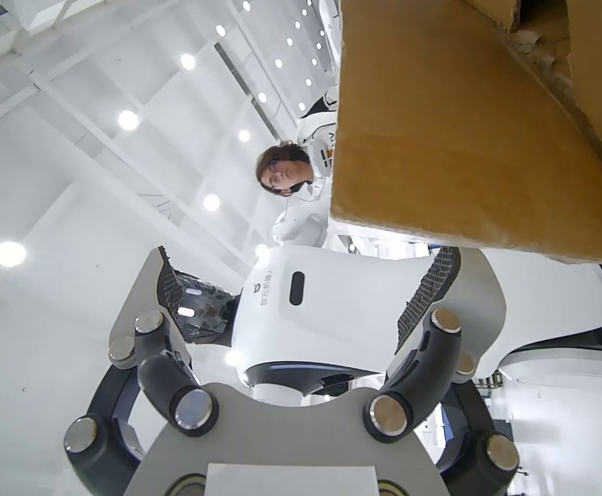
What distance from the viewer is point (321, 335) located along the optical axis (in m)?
0.446

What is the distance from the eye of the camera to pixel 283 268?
1.701ft

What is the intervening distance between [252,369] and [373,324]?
0.236m

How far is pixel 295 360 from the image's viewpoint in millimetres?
444

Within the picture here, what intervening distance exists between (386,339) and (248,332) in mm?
252

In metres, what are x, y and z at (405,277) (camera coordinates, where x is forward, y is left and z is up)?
(0.457, -0.181, -0.052)

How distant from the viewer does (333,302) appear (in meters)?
0.464

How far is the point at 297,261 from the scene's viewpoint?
0.525 metres

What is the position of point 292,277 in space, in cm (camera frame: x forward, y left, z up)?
(50.3, 2.3, -5.7)

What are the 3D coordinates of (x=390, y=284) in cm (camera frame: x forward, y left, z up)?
(45.2, -15.2, -6.4)

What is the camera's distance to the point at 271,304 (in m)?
0.482

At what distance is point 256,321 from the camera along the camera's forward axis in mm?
488

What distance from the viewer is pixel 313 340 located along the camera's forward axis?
44.6cm

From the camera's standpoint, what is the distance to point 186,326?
1.897ft

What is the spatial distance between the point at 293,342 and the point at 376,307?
154 millimetres
